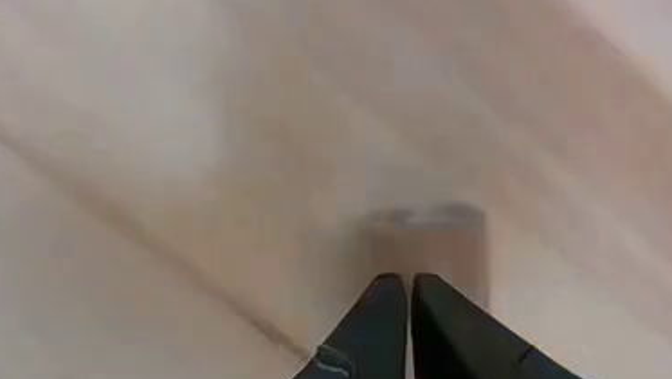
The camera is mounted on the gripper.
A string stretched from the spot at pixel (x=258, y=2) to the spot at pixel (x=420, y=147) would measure 4.4 cm.
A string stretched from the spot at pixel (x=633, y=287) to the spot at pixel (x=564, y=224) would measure 2.4 cm.
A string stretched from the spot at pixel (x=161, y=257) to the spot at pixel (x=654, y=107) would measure 11.2 cm.
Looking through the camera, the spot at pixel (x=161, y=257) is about 12.3 cm away.
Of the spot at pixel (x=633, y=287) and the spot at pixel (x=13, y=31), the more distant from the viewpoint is the spot at pixel (x=633, y=287).
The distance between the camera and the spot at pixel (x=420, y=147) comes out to 12.5 cm.
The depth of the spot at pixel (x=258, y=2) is 11.7 cm.
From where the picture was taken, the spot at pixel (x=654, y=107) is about 12.8 cm away.
